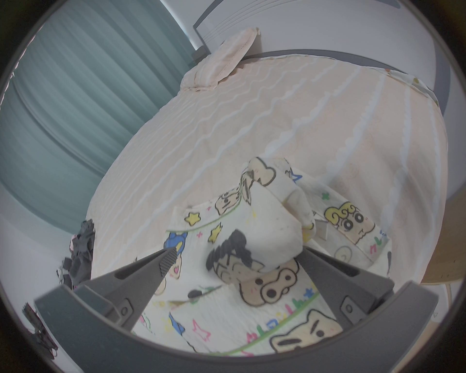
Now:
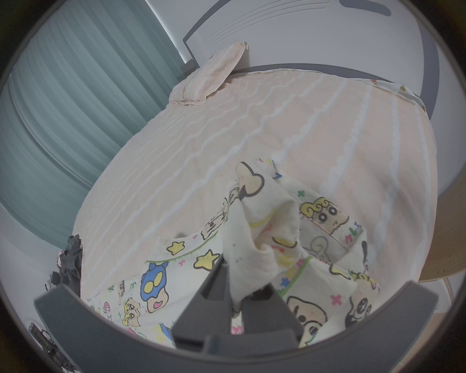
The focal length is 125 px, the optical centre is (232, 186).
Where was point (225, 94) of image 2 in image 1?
[237, 79]
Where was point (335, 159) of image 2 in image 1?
[344, 140]
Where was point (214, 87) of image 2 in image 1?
[226, 72]
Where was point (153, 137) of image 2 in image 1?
[165, 123]
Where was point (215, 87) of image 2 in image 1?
[226, 72]
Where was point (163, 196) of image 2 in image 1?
[174, 175]
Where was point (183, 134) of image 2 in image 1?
[194, 118]
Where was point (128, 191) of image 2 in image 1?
[141, 173]
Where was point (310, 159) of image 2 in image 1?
[318, 139]
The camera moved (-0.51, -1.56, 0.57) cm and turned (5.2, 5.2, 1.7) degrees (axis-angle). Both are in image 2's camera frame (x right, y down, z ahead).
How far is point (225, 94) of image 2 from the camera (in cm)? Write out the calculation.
Match in image 1: (237, 79)
Lens distortion: too large to triangulate
Estimated depth ≈ 41.7 cm
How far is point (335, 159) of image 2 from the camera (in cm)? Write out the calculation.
Match in image 1: (344, 140)
Lens distortion: too large to triangulate
Estimated depth ≈ 13.3 cm
